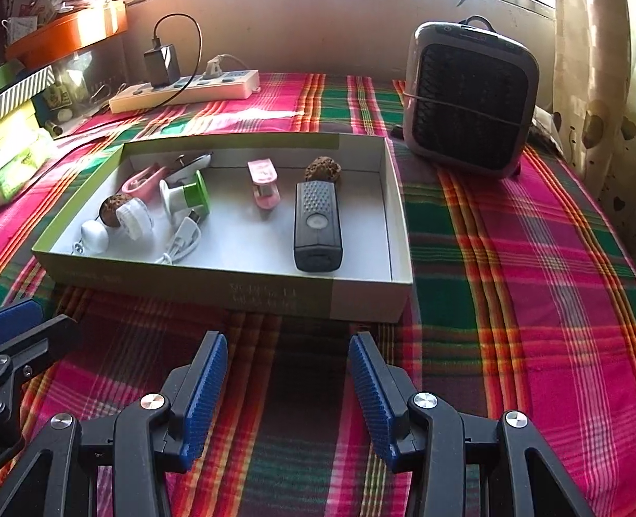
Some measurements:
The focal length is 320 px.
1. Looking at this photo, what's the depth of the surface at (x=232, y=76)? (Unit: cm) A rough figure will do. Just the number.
41
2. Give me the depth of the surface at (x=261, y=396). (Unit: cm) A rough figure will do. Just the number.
14
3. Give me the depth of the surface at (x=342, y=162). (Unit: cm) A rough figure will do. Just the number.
26
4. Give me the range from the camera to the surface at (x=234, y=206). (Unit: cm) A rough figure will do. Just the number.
23
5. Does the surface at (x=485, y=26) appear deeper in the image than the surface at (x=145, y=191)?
yes
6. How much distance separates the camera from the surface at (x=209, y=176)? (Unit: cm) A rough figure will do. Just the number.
26
